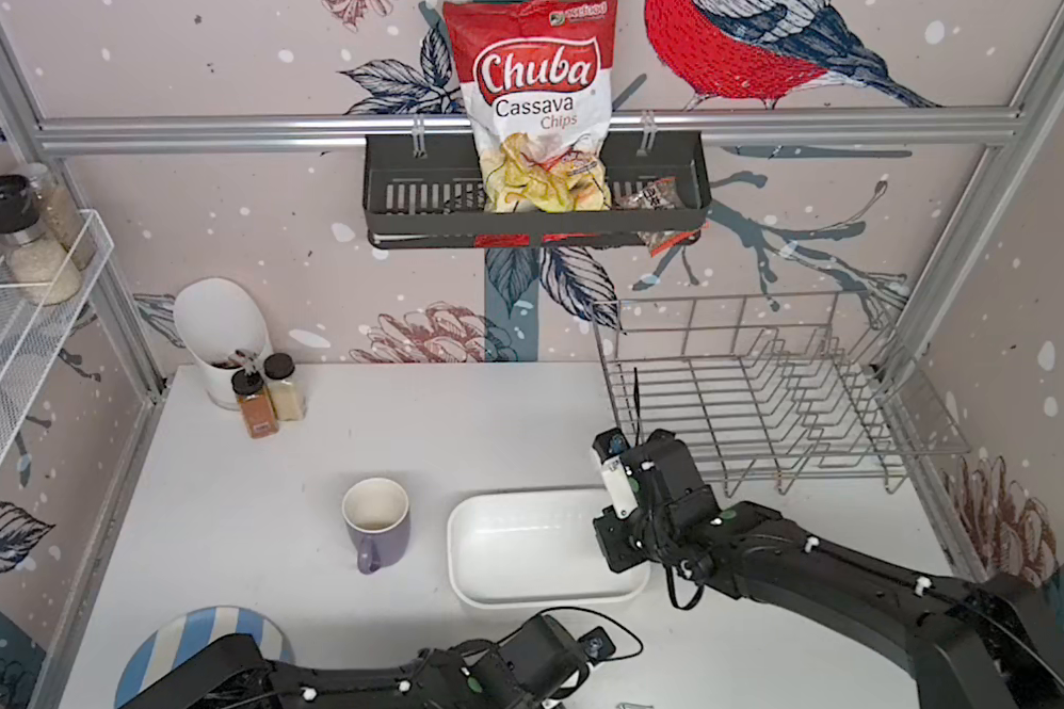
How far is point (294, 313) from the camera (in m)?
1.180
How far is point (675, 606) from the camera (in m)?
0.792
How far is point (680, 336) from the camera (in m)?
1.239
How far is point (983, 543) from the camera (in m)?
1.063
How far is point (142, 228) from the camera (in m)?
1.084
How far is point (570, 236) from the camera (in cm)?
90.7
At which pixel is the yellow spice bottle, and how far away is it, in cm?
(290, 401), 114.7 cm
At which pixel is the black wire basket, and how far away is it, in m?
(418, 195), 0.952 m
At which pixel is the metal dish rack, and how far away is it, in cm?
(788, 392), 112.9 cm
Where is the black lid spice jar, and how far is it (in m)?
(10, 206), 0.799 m
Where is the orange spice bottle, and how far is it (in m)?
(261, 417), 1.130 m
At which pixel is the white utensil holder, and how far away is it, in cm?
(226, 326), 112.9 cm
